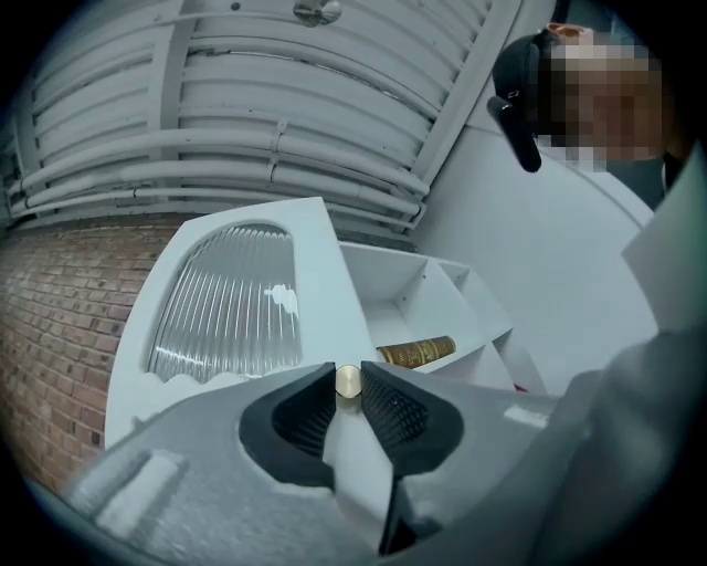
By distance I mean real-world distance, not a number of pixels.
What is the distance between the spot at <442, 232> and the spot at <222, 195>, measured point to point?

Best guess: 145.2 centimetres.

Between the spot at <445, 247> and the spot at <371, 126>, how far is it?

Approximately 103.9 centimetres.

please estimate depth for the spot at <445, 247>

The depth is 113.5 centimetres.

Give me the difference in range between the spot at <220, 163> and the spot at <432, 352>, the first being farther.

Just about 30.9 centimetres.

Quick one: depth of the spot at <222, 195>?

70.1 centimetres or so.

